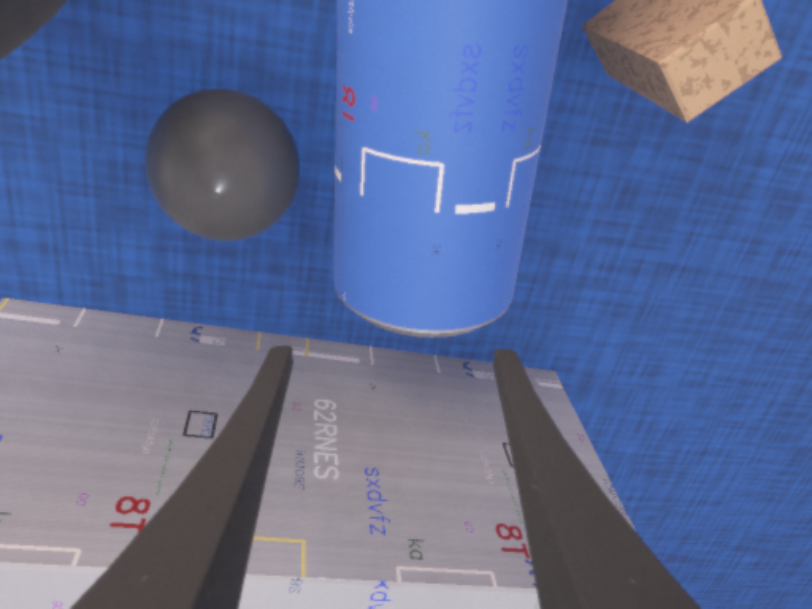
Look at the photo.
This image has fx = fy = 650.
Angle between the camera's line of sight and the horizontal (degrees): 57
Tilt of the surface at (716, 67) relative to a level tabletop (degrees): 0
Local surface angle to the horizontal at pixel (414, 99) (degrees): 24
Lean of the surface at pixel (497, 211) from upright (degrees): 63
